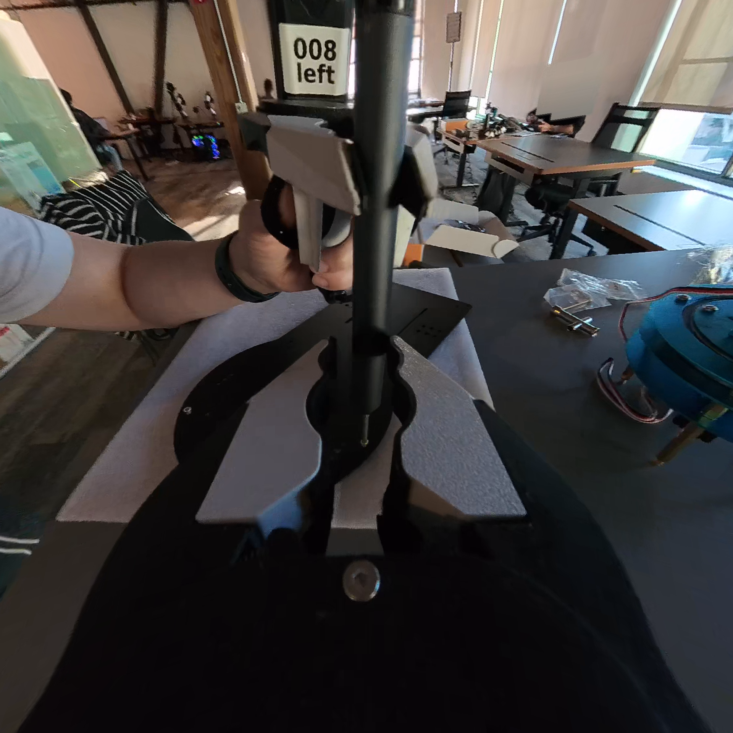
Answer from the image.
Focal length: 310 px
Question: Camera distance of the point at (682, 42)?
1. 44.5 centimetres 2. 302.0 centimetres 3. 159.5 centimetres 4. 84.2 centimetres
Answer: 2.

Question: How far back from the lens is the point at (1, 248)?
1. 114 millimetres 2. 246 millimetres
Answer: 2.

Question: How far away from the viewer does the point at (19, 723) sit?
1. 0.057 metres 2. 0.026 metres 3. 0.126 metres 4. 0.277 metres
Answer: 3.

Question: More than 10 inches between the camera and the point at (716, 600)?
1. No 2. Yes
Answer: 1.

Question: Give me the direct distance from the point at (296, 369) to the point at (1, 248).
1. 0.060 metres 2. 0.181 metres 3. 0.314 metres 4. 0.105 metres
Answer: 3.

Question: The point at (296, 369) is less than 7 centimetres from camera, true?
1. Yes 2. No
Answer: 2.

